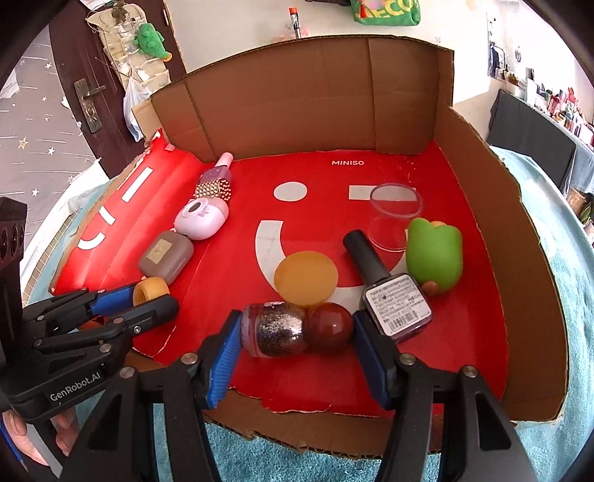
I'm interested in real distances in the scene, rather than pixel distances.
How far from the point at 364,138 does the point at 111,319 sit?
280 millimetres

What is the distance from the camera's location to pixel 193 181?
0.884ft

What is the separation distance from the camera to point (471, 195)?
12.8 centimetres

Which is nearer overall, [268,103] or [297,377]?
[297,377]

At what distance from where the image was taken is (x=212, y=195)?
20.5 cm

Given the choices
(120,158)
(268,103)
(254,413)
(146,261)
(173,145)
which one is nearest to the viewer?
(254,413)

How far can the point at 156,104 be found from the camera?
214mm

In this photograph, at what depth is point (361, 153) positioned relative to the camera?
0.234 m

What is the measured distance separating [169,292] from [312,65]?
0.244 meters

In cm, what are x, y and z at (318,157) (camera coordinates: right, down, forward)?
(2.4, -11.6, 24.4)

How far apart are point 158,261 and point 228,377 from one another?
0.408 feet

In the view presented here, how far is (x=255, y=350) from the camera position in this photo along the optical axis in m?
0.106

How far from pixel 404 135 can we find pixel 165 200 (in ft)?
0.946

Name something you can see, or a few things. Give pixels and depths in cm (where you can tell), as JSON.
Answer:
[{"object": "dark labelled bottle", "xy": [386, 289], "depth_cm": 11.6}, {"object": "clear cup", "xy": [395, 208]}, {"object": "glitter nail-polish bottle", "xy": [278, 330], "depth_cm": 10.5}, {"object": "teal towel", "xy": [579, 297]}, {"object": "green toy", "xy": [434, 256], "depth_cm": 10.9}, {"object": "amber disc", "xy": [306, 276], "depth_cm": 13.1}]

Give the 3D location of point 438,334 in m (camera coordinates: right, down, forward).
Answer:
(0.084, 0.046, 0.111)

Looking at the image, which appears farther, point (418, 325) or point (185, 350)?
point (185, 350)

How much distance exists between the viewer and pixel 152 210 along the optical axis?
8.88 inches

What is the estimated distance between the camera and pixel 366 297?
11.6 cm
